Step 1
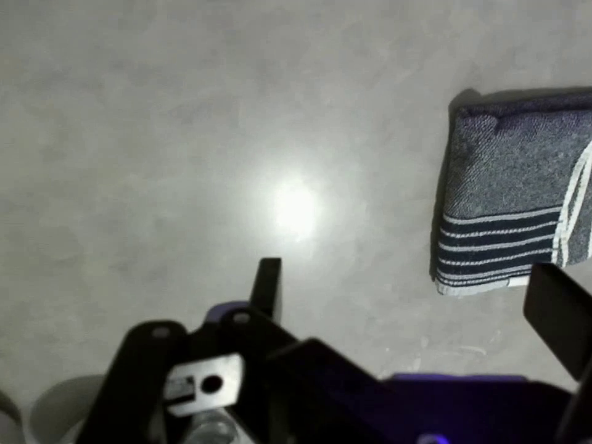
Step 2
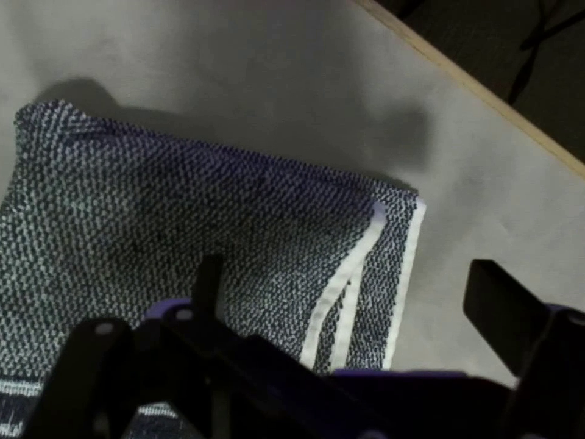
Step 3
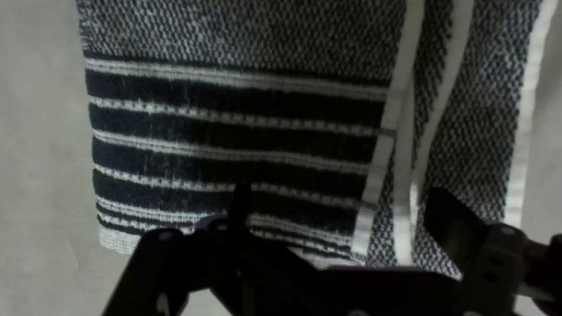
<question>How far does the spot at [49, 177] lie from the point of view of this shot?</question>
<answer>I'd say 24.2 cm.</answer>
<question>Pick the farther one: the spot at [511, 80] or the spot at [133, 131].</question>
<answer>The spot at [133, 131] is further.</answer>
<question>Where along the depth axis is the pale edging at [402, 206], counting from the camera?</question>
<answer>15.7 cm from the camera.</answer>
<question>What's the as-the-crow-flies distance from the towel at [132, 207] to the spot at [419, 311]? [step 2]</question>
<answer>Roughly 19.8 cm.</answer>
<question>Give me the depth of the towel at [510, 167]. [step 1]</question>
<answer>Looks like 50.5 cm.</answer>
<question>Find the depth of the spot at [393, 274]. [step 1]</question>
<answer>Maybe 60.4 cm.</answer>
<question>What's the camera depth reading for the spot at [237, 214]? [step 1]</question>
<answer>53.0 cm or so.</answer>
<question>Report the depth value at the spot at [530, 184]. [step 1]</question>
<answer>Roughly 53.2 cm from the viewpoint.</answer>
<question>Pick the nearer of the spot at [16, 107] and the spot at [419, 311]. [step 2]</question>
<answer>The nearer one is the spot at [16, 107].</answer>
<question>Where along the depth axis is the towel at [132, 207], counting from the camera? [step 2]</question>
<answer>Close to 19.4 cm.</answer>
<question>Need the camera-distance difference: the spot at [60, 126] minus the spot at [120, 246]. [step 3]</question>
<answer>The spot at [60, 126] is 3.9 cm farther back.</answer>
